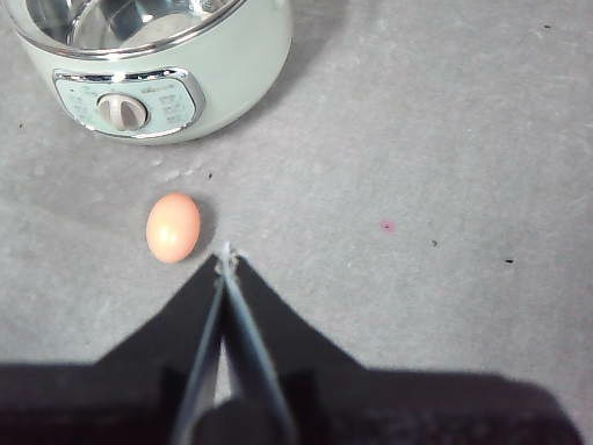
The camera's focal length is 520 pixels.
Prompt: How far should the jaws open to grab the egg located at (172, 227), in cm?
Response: ~4.4 centimeters

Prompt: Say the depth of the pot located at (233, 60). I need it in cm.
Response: ~41.7 centimeters

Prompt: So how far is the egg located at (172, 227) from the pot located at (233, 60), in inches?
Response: ~5.5 inches

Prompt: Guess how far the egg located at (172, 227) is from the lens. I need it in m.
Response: ~0.413 meters

